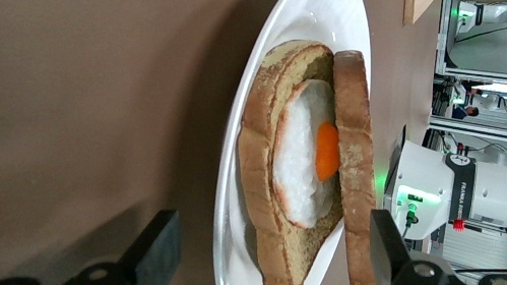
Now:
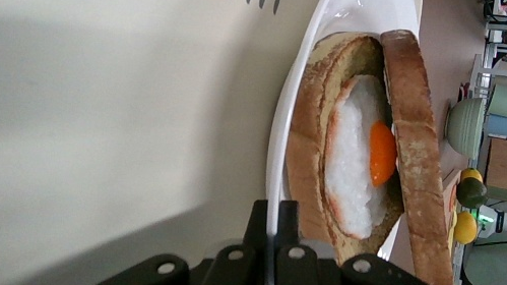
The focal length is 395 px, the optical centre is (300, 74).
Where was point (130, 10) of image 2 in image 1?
out of view
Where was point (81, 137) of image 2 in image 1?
out of view
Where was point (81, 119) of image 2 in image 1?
out of view
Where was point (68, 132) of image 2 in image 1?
out of view
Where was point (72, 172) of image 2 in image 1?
out of view
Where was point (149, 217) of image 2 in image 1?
out of view
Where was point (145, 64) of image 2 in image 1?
out of view
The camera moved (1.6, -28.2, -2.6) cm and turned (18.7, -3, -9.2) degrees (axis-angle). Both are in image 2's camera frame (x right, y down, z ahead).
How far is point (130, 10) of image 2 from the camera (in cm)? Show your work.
Match in image 1: out of view, so can't triangulate
Estimated depth ≈ 11.7 cm
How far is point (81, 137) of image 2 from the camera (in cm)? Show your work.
Match in image 1: out of view, so can't triangulate
Estimated depth ≈ 10.9 cm
